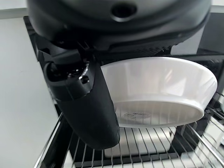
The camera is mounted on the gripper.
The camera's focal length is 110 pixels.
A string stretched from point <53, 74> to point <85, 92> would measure 22 millimetres.
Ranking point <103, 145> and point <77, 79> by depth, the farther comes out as point <103, 145>.
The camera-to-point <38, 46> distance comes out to 57 millimetres.
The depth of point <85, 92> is 59 millimetres.
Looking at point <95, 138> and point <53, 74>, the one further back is point <95, 138>.
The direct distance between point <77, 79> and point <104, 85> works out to 22 millimetres.
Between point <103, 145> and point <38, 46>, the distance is 85 millimetres.
